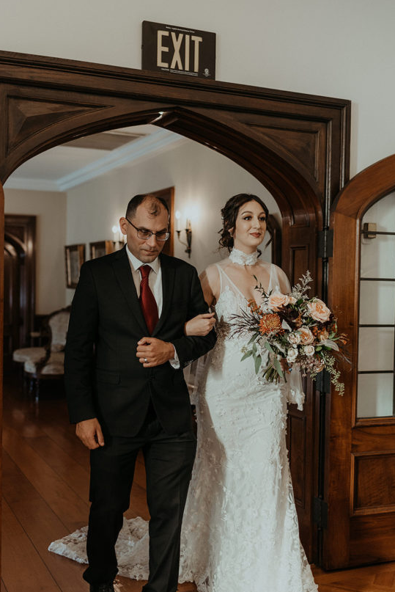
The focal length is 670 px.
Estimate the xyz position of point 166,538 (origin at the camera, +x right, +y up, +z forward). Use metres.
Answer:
(-0.14, -1.11, 3.07)

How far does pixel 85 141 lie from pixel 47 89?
526 cm

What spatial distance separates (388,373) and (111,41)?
96.5 inches

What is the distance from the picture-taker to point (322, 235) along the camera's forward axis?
150 inches

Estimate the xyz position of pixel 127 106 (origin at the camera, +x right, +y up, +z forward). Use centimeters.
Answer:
(-35, 95, 336)

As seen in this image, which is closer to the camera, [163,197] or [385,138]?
[385,138]

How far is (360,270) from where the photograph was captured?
390 cm

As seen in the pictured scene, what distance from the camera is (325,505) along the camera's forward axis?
3812mm

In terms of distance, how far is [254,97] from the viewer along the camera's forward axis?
361cm

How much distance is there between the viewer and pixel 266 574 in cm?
318

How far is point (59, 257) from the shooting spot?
459 inches

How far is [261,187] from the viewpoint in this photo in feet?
18.8

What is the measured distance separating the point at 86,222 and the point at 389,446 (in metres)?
7.47

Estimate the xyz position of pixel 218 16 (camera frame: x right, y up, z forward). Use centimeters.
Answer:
(11, 148, 354)

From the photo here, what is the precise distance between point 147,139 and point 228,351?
16.3ft

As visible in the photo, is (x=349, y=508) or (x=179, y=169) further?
(x=179, y=169)

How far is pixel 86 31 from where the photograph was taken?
326 centimetres

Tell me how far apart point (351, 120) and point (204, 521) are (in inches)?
96.0

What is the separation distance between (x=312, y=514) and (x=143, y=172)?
5.43m

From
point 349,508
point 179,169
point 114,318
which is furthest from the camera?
point 179,169

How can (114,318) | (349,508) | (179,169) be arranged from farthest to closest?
(179,169) → (349,508) → (114,318)

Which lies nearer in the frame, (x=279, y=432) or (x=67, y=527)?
(x=279, y=432)

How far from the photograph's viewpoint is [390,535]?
3.95 metres
